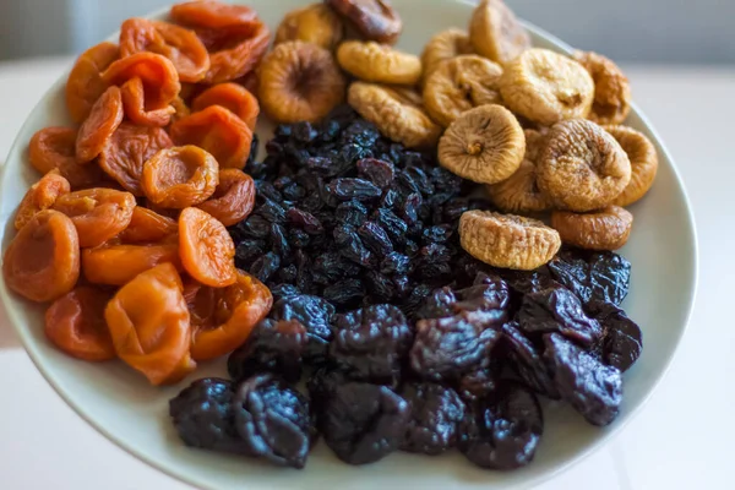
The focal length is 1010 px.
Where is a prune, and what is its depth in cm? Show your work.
Position in the image: (273, 420)
Edges: (249, 379), (303, 467)
Size in pixels = √((303 − 249)² + (467 − 379)²) = 103 px
Real size ≈ 3.8 cm
Depth = focal length × real size / size in pixels = 1010 × 3.8 / 103 = 37.3 cm
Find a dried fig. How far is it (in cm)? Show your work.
Position in the image: (507, 239)
Edges: (459, 229), (557, 250)
Size in pixels = √((557 − 459)² + (250 − 229)²) = 100 px
Real size ≈ 4.1 cm
Depth = focal length × real size / size in pixels = 1010 × 4.1 / 100 = 41.4 cm
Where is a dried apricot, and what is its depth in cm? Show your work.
Position in the image: (152, 325)
Edges: (143, 272), (162, 384)
Size in pixels = √((162 − 143)² + (384 − 272)²) = 114 px
Real size ≈ 4.3 cm
Depth = focal length × real size / size in pixels = 1010 × 4.3 / 114 = 38.1 cm
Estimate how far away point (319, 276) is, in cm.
41.8
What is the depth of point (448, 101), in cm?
46.7
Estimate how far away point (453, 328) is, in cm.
37.8
